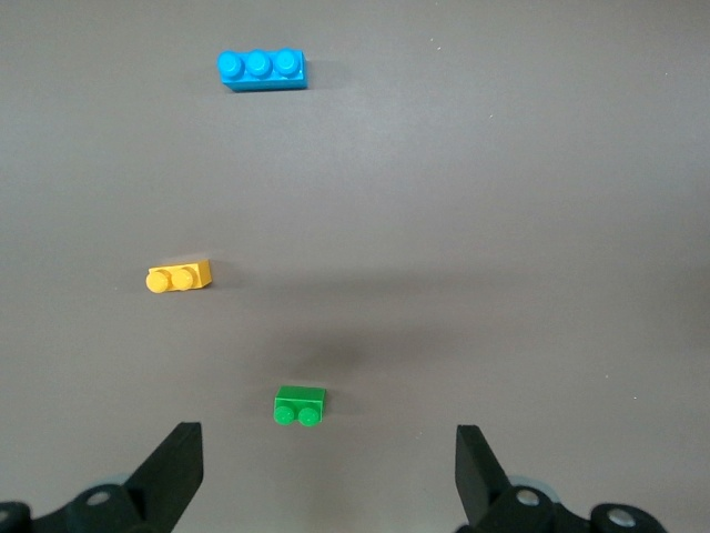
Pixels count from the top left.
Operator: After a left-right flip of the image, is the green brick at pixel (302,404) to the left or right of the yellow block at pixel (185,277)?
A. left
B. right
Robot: A
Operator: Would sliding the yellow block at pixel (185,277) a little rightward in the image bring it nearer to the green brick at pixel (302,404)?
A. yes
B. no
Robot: A
